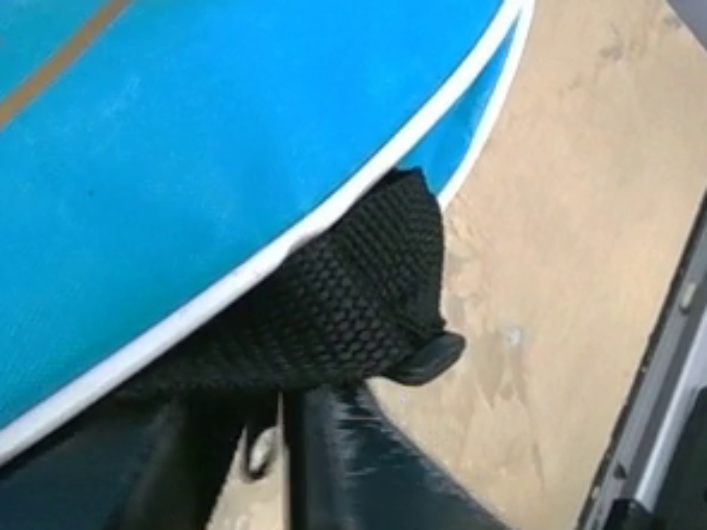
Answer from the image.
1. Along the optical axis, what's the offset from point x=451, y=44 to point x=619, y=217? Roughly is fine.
Looks like 30 centimetres.
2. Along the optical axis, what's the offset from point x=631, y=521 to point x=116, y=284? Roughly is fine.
Looks like -29 centimetres.
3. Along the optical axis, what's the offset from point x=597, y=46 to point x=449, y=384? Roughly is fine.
Looks like -9 centimetres.
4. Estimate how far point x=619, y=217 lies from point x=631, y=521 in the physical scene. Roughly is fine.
Just about 12 centimetres.
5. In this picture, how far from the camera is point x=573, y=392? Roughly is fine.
Depth: 41 centimetres.
